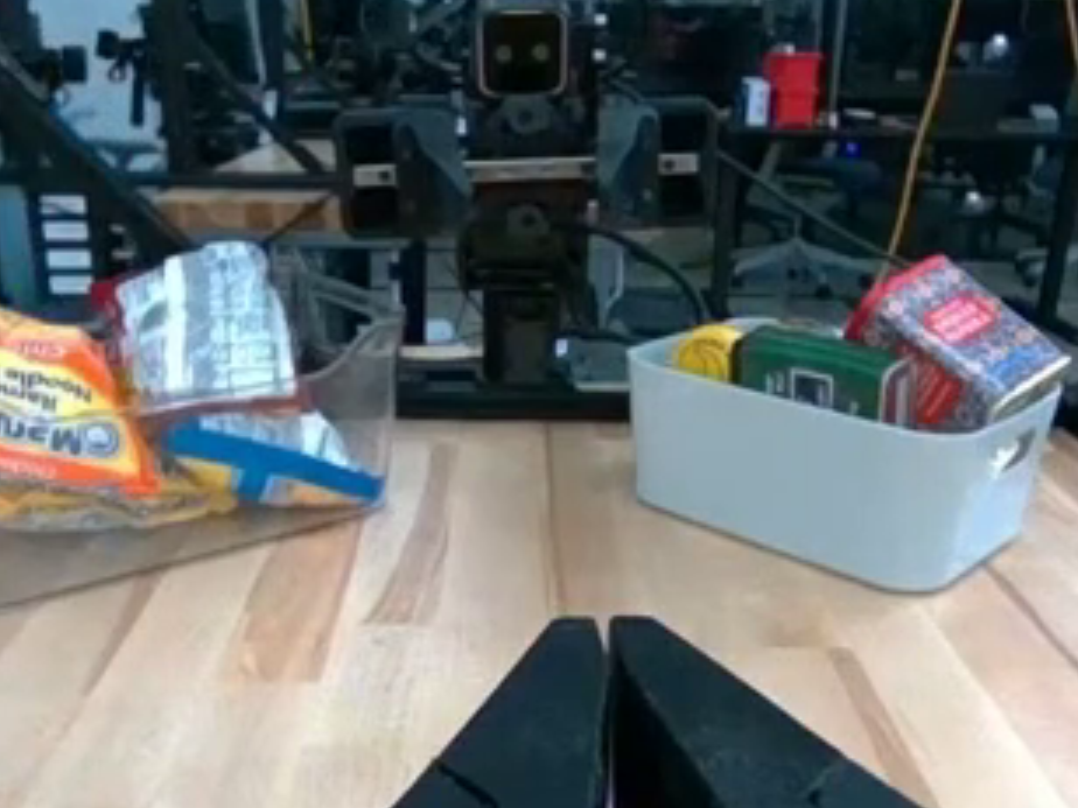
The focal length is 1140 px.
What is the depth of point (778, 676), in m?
0.467
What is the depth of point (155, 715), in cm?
43.4
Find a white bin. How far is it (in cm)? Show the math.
Position in the image: (894, 505)
Edges: (635, 439), (1026, 501)
Apparent size = √((1026 − 635)² + (501 − 439)²) = 396 px
True size ≈ 19.7 cm
Depth = focal length × true size / apparent size = 1140 × 19.7 / 396 = 56.7 cm
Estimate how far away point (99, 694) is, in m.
0.446
